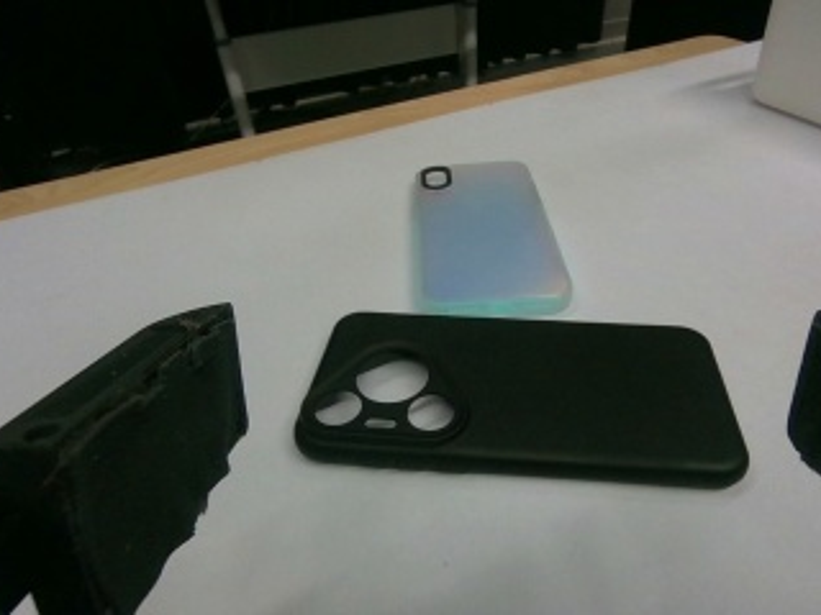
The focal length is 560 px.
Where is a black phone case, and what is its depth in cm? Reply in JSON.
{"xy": [524, 395], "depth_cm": 21.5}
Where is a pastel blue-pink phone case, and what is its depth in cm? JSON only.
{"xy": [486, 237], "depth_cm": 30.6}
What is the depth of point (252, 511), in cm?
19.1
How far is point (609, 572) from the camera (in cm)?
17.3
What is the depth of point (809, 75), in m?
0.416
